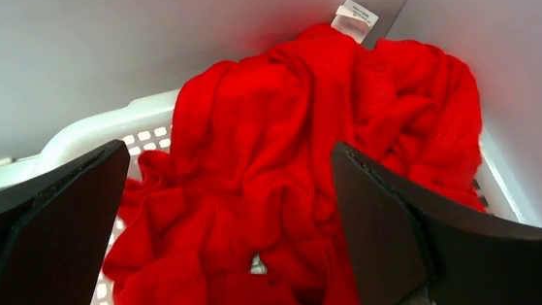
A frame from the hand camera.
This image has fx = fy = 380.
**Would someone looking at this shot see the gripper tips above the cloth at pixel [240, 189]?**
yes

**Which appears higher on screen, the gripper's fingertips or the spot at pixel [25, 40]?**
the spot at pixel [25, 40]

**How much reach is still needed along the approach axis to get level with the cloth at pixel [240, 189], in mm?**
41

